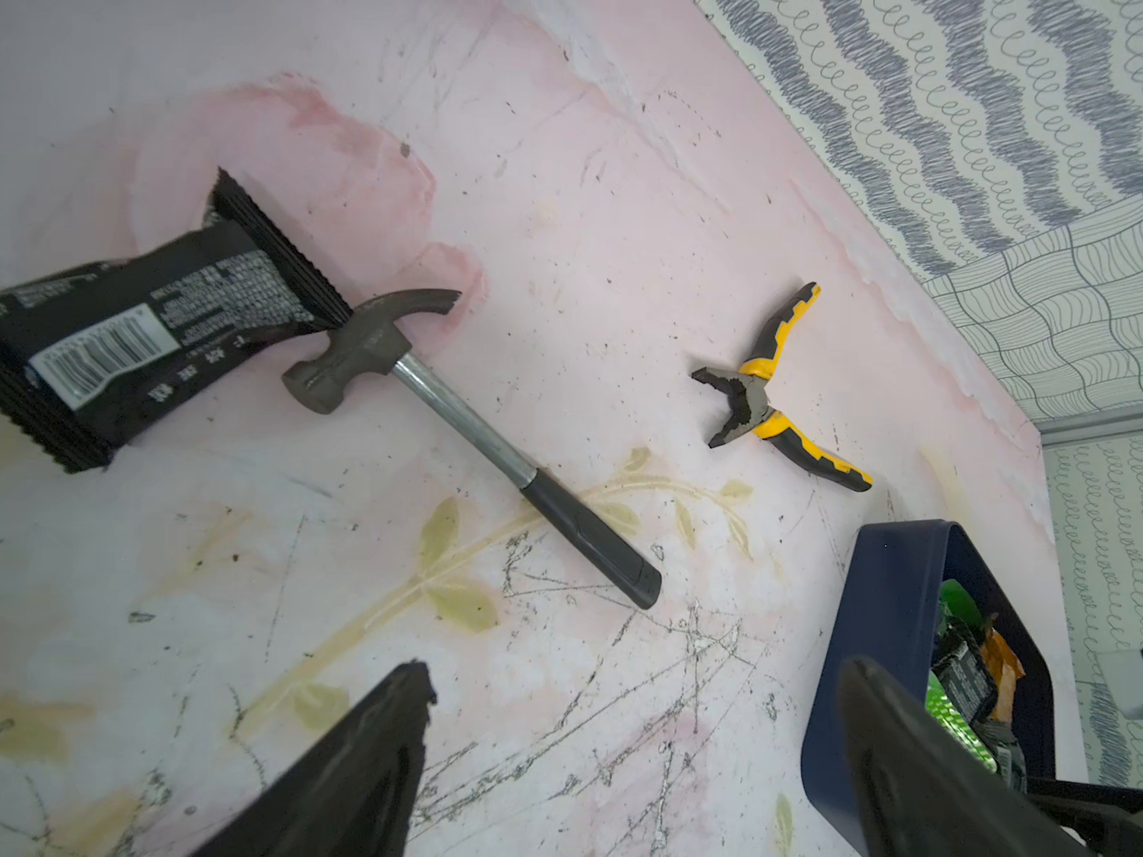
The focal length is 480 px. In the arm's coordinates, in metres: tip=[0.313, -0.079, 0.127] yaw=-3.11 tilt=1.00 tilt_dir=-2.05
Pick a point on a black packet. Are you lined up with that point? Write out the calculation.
Black packet: pixel (94, 346)
Spot straight below the gripper: (457, 652)
Gap right in the picture ≈ -0.108 m
Gap up in the picture ≈ 0.071 m
Picture right, in the arm's axes = (cos(yaw), sin(yaw)) = (cos(-3.11), sin(-3.11)) = (-1.000, -0.032)
Picture up, in the arm's axes = (-sin(yaw), cos(yaw)) = (0.032, -1.000)
Move = gap right × picture right + gap up × picture up = -0.108 × (-1.000, -0.032) + 0.071 × (0.032, -1.000) = (0.110, -0.068) m
New position = tip + move = (0.313, -0.079) + (0.110, -0.068) = (0.423, -0.147) m
Distance to move = √(0.110² + (-0.068)²) = 0.129 m
Lined up (within 0.02 m)? 0.129 ≥ 0.02, so no
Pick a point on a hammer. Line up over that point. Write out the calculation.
Hammer: pixel (370, 346)
Spot straight below the gripper: (457, 652)
Gap right in the picture ≈ -0.048 m
Gap up in the picture ≈ 0.094 m
Picture right, in the arm's axes = (cos(yaw), sin(yaw)) = (cos(-3.11), sin(-3.11)) = (-1.000, -0.032)
Picture up, in the arm's axes = (-sin(yaw), cos(yaw)) = (0.032, -1.000)
Move = gap right × picture right + gap up × picture up = -0.048 × (-1.000, -0.032) + 0.094 × (0.032, -1.000) = (0.051, -0.092) m
New position = tip + move = (0.313, -0.079) + (0.051, -0.092) = (0.364, -0.171) m
Distance to move = √(0.051² + (-0.092)²) = 0.105 m
Lined up already (within 0.02 m)? 0.105 ≥ 0.02, so no
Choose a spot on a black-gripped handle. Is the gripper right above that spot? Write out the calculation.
Black-gripped handle: pixel (551, 498)
Spot straight below the gripper: (457, 652)
Gap right in the picture ≈ 0.027 m
Gap up in the picture ≈ 0.054 m
Picture right, in the arm's axes = (cos(yaw), sin(yaw)) = (cos(-3.11), sin(-3.11)) = (-1.000, -0.032)
Picture up, in the arm's axes = (-sin(yaw), cos(yaw)) = (0.032, -1.000)
Move = gap right × picture right + gap up × picture up = 0.027 × (-1.000, -0.032) + 0.054 × (0.032, -1.000) = (-0.025, -0.055) m
New position = tip + move = (0.313, -0.079) + (-0.025, -0.055) = (0.288, -0.134) m
Distance to move = √((-0.025)² + (-0.055)²) = 0.060 m
Lined up (within 0.02 m)? 0.060 ≥ 0.02, so no
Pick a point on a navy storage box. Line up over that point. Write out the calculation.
Navy storage box: pixel (909, 555)
Spot straight below the gripper: (457, 652)
Gap right in the picture ≈ 0.270 m
Gap up in the picture ≈ 0.044 m
Picture right, in the arm's axes = (cos(yaw), sin(yaw)) = (cos(-3.11), sin(-3.11)) = (-1.000, -0.032)
Picture up, in the arm's axes = (-sin(yaw), cos(yaw)) = (0.032, -1.000)
Move = gap right × picture right + gap up × picture up = 0.270 × (-1.000, -0.032) + 0.044 × (0.032, -1.000) = (-0.269, -0.053) m
New position = tip + move = (0.313, -0.079) + (-0.269, -0.053) = (0.044, -0.132) m
Distance to move = √((-0.269)² + (-0.053)²) = 0.274 m
Lined up already (within 0.02 m)? 0.274 ≥ 0.02, so no
